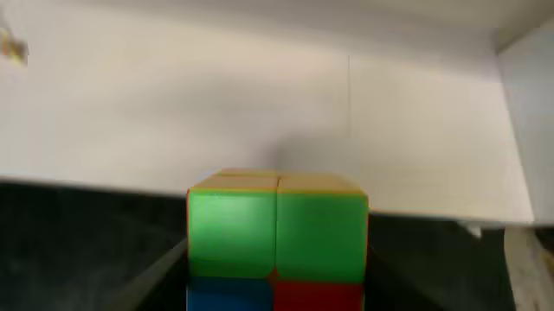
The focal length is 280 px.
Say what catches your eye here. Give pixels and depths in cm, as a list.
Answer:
- cube (280, 225): 8.0 cm

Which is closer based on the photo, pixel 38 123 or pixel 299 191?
pixel 299 191

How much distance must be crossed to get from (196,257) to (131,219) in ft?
0.661

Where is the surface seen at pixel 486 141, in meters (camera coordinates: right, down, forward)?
(0.198, -0.017, 0.265)

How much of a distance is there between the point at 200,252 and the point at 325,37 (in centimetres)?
22.8

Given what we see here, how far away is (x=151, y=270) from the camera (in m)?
0.071

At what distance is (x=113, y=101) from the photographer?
197mm

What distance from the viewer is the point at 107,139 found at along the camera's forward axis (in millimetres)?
189

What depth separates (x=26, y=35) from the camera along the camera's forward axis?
197mm

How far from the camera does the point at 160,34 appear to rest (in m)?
0.218

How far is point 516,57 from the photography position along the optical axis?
0.845 ft

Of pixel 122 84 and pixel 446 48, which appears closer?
pixel 122 84

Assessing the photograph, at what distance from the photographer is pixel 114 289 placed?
0.235 meters

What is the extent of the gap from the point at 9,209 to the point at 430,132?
0.368m

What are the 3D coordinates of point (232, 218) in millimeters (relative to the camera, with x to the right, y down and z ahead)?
(-13, 17, 80)

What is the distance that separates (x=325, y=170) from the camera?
21.9 cm

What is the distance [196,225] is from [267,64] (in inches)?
7.06
